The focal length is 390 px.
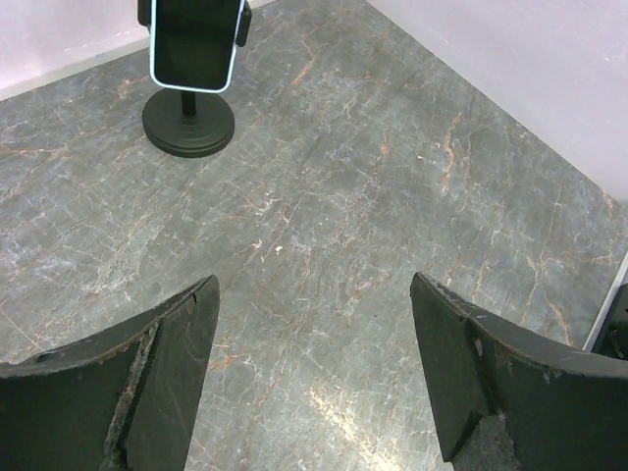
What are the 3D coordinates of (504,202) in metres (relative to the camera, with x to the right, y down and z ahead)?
(0.276, -0.051, 0.571)

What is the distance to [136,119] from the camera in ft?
1.57

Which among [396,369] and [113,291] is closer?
[113,291]

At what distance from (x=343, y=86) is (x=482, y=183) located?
0.26 m

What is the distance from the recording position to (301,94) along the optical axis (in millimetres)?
572

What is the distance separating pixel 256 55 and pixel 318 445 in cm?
53.6

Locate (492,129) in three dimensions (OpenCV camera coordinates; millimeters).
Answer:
(291, -182, 646)

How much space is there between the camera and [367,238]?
1.581ft

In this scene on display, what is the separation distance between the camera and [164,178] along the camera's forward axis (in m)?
0.45

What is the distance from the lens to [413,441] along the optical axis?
1.257ft

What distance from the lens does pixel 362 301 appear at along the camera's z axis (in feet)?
1.44

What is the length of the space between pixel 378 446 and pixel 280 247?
230mm

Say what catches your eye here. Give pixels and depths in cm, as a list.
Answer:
- stand (188,123): 47.6 cm
- phone (192,44): 35.2 cm

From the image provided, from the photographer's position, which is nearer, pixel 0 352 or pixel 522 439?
pixel 522 439

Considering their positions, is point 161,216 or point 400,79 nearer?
point 161,216

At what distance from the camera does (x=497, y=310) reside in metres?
0.48

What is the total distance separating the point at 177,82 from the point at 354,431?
1.258ft

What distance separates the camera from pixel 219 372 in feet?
1.21
